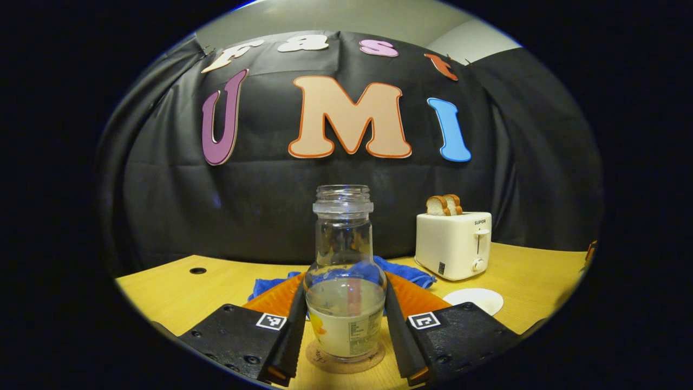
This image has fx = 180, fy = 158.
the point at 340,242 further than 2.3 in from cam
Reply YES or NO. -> YES
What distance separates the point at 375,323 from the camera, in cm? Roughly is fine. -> 9
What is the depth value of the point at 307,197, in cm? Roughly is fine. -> 45
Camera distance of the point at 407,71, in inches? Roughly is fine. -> 20
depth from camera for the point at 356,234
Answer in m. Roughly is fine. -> 0.10
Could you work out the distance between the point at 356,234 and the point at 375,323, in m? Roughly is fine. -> 0.08
